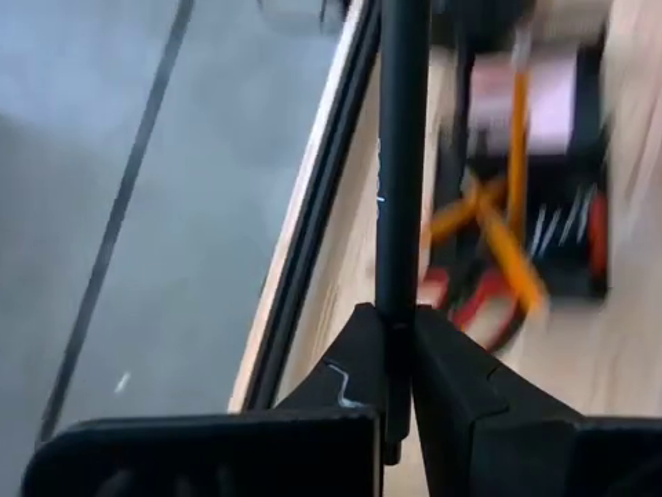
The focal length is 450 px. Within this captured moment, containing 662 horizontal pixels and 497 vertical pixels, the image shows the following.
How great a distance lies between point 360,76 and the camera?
0.40 m

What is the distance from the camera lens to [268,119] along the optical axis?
158.9 centimetres

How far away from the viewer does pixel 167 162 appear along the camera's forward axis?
1.77m

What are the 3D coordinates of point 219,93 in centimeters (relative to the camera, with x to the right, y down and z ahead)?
(-40.8, -57.8, 170.7)

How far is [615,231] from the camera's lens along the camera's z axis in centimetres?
30.0

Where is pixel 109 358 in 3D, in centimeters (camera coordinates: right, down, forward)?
(-82.2, 41.1, 173.3)

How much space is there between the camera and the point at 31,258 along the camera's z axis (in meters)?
1.99

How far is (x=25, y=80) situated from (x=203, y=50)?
1049 mm

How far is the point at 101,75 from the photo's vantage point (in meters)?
2.02

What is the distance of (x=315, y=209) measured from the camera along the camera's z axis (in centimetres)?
39.6

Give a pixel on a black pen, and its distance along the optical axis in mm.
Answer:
[403,181], 89 mm

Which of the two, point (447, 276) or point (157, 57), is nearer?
point (447, 276)

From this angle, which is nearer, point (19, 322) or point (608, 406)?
point (608, 406)

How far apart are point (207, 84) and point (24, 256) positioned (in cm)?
110.2

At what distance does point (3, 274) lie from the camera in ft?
6.72

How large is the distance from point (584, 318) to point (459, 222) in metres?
0.11

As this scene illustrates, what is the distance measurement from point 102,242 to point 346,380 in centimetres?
199.2

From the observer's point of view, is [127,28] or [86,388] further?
[127,28]
